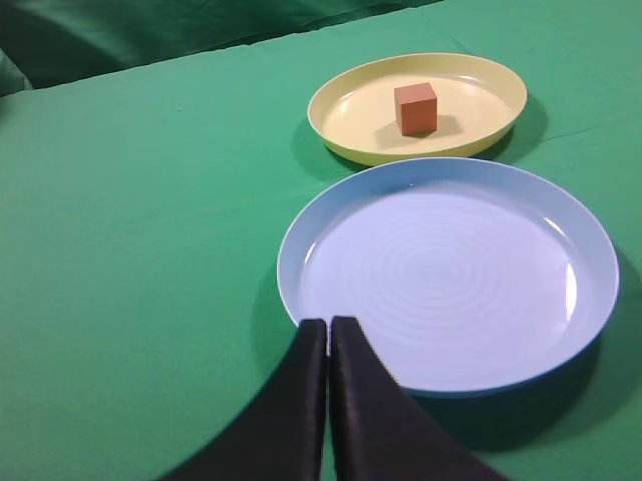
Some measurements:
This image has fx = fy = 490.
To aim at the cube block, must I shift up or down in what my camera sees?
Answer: up
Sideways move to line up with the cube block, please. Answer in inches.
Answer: 3.1 in to the right
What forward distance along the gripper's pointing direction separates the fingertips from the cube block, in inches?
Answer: approx. 13.6 in
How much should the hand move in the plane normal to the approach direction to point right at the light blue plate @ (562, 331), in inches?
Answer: 5.0 in to the right, 3.1 in down
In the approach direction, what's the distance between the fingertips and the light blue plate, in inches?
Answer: approx. 5.2 in
